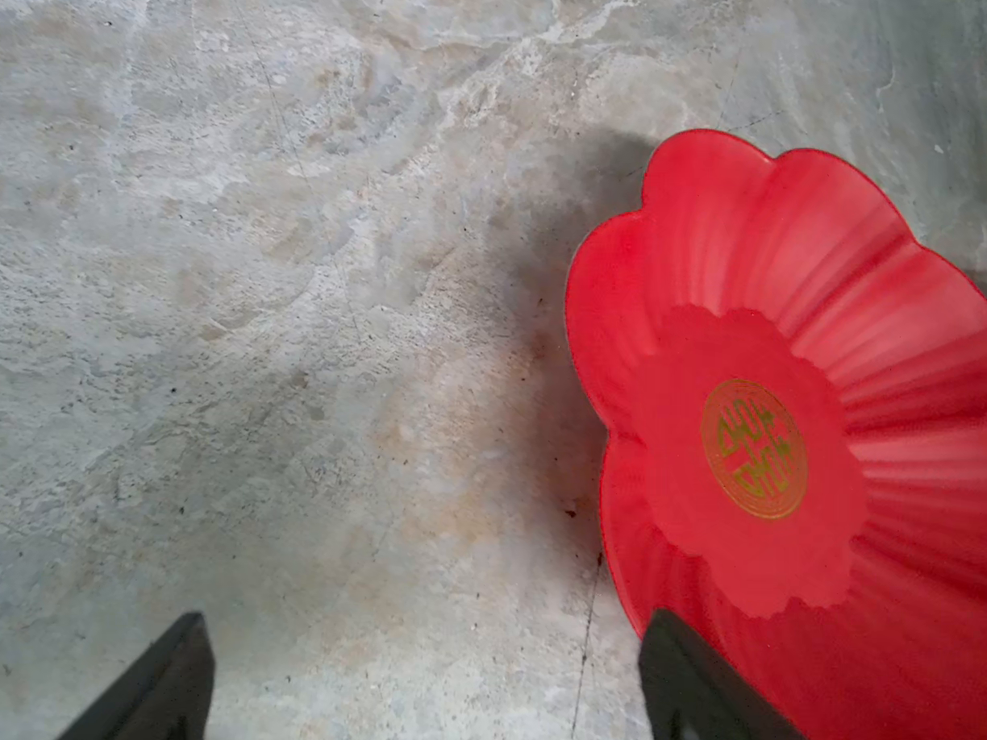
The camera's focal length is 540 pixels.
[request] The gripper needs to line up with the red flower-shaped fruit bowl seen at column 838, row 293; what side-to-side move does that take? Report lengths in inches. Count right as positive.
[reply] 8.4
[request] From the fingertips, how far forward (along the gripper axis) is the red flower-shaped fruit bowl seen at column 838, row 293? Report lengths in inches.
[reply] 7.5
